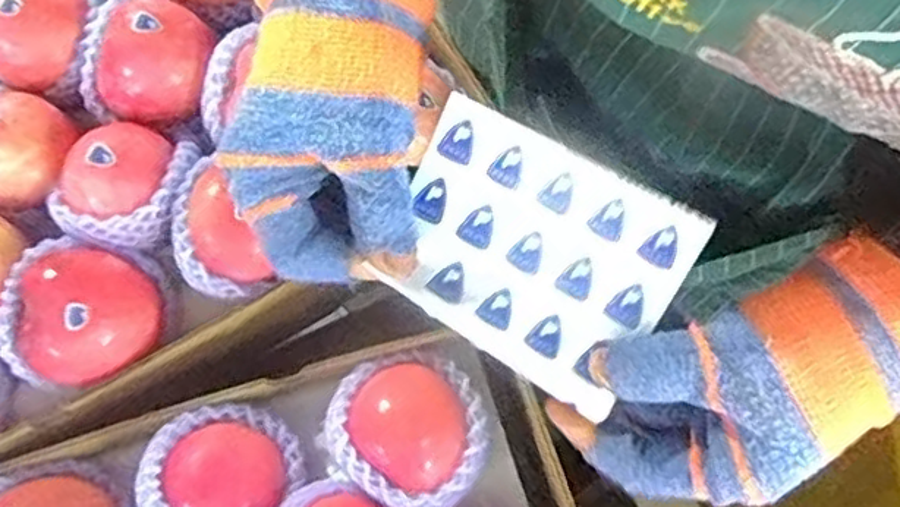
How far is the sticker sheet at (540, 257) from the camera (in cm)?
29.2
